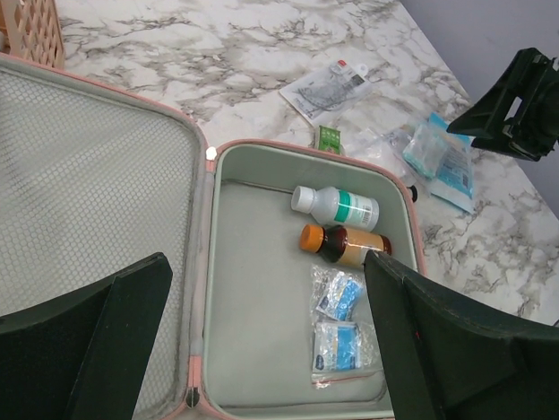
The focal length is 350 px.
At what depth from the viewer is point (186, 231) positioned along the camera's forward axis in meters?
0.283

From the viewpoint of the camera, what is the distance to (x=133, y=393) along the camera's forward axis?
112 millimetres

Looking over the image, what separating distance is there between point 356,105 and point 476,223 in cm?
27.0

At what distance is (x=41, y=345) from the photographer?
0.228 feet

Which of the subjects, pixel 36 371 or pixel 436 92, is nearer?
pixel 36 371

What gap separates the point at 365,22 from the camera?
69.3 cm

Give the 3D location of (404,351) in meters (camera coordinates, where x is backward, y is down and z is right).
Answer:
(-0.103, 0.042, 0.037)

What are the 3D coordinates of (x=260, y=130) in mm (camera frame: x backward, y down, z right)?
(-472, -106, -26)

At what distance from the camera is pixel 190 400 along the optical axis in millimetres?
237

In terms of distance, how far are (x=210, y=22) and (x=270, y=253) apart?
1.206 ft

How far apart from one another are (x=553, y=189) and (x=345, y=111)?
0.448 meters

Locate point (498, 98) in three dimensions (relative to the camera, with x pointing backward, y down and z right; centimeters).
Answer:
(-41.7, -13.4, 26.3)

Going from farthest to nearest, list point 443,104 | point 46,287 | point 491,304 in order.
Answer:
1. point 443,104
2. point 491,304
3. point 46,287

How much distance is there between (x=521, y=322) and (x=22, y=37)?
0.356 m

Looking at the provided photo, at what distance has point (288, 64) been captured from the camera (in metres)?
0.551

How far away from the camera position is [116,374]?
0.328 ft

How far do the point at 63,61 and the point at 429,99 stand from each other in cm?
58.9

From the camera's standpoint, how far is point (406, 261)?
0.376 meters

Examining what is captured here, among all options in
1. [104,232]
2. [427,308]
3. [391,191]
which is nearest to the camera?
[427,308]

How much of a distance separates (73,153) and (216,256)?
0.164 m

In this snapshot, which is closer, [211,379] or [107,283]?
[107,283]

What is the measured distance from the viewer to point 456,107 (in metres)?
0.683
